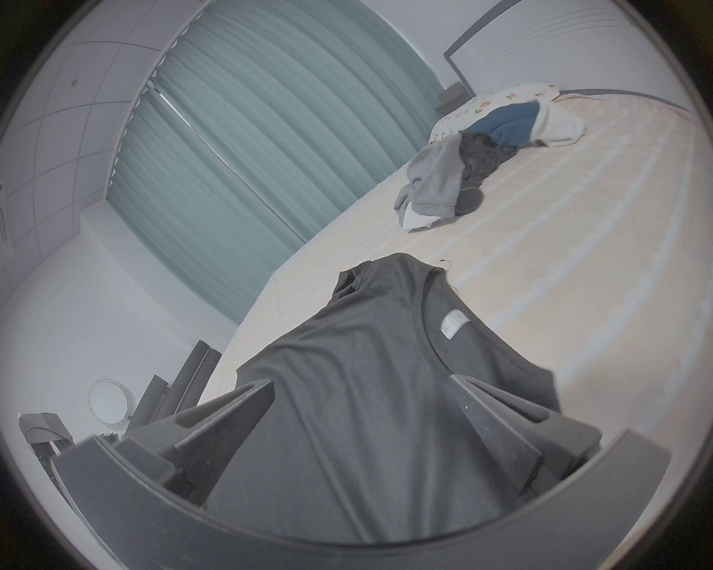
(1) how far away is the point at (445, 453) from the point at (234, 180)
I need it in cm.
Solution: 196.3 centimetres
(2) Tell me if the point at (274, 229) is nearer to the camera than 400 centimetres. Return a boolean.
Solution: True
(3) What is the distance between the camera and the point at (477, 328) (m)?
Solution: 0.172 metres
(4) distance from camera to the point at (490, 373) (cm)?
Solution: 13.5 centimetres
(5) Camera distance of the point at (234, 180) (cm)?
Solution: 135.1 centimetres
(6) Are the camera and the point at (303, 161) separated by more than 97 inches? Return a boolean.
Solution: False
